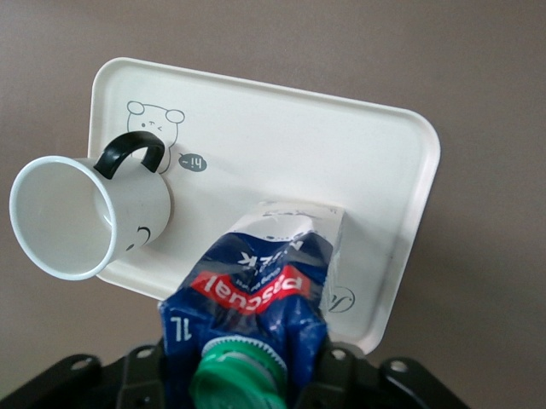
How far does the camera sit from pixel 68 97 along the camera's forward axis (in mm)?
323

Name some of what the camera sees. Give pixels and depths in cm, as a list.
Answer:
- milk (257, 294): 12.6 cm

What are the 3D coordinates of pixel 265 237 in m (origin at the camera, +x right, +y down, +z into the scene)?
(-0.005, 0.016, 0.166)

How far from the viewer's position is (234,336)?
10.7 cm

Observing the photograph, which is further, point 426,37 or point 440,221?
point 440,221

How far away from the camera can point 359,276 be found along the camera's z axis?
291mm

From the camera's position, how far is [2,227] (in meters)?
0.374

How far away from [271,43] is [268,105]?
0.162 ft

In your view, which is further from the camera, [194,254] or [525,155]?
[194,254]

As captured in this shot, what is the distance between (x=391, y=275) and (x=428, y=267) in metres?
0.032

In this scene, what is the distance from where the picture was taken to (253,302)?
0.402 feet

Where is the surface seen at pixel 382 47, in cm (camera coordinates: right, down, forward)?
(8.3, -12.3, 25.5)

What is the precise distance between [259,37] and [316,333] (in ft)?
0.812

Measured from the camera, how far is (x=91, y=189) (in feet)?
1.030

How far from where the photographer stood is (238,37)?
0.909 feet

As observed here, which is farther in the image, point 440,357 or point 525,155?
point 440,357

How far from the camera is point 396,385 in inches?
3.96

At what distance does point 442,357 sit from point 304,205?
7.17 inches
